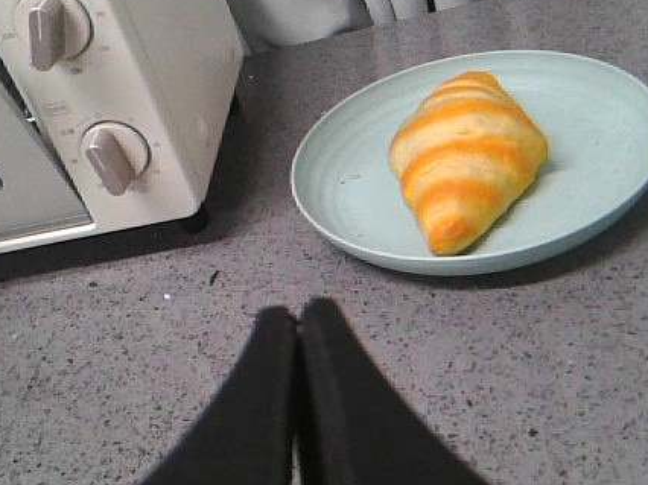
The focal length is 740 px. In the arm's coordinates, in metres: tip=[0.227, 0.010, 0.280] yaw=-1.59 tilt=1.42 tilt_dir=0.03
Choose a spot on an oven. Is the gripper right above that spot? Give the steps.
Oven: pixel (146, 6)
Going straight down, the gripper lands: below the image
Gap right in the image ≈ -0.088 m
Gap up in the image ≈ 0.304 m
Image right, in the arm's axes = (cos(yaw), sin(yaw)) = (cos(-1.59), sin(-1.59)) = (-0.019, -1.000)
Image up, in the arm's axes = (-sin(yaw), cos(yaw)) = (1.000, -0.019)
Move = gap right × image right + gap up × image up = -0.088 × (-0.019, -1.000) + 0.304 × (1.000, -0.019) = (0.306, 0.082) m
Goal = tip + move = (0.227, 0.010) + (0.306, 0.082) = (0.533, 0.092) m
Length of the move = √(0.306² + 0.082²) = 0.317 m
Lined up (within 0.02 m)? 0.317 ≥ 0.02, so no
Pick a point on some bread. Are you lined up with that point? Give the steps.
Bread: pixel (464, 161)
Going straight down, the gripper lands: below the image
Gap right in the image ≈ 0.050 m
Gap up in the image ≈ 0.232 m
Image right, in the arm's axes = (cos(yaw), sin(yaw)) = (cos(-1.59), sin(-1.59)) = (-0.019, -1.000)
Image up, in the arm's axes = (-sin(yaw), cos(yaw)) = (1.000, -0.019)
Move = gap right × image right + gap up × image up = 0.050 × (-0.019, -1.000) + 0.232 × (1.000, -0.019) = (0.231, -0.054) m
Goal = tip + move = (0.227, 0.010) + (0.231, -0.054) = (0.458, -0.044) m
Length of the move = √(0.231² + (-0.054)²) = 0.237 m
Lined up (within 0.02 m)? 0.237 ≥ 0.02, so no
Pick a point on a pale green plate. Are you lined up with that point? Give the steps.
Pale green plate: pixel (601, 119)
Going straight down, the gripper lands: below the image
Gap right in the image ≈ 0.132 m
Gap up in the image ≈ 0.286 m
Image right, in the arm's axes = (cos(yaw), sin(yaw)) = (cos(-1.59), sin(-1.59)) = (-0.019, -1.000)
Image up, in the arm's axes = (-sin(yaw), cos(yaw)) = (1.000, -0.019)
Move = gap right × image right + gap up × image up = 0.132 × (-0.019, -1.000) + 0.286 × (1.000, -0.019) = (0.283, -0.137) m
Goal = tip + move = (0.227, 0.010) + (0.283, -0.137) = (0.510, -0.127) m
Length of the move = √(0.283² + (-0.137)²) = 0.314 m
Lined up (within 0.02 m)? 0.314 ≥ 0.02, so no
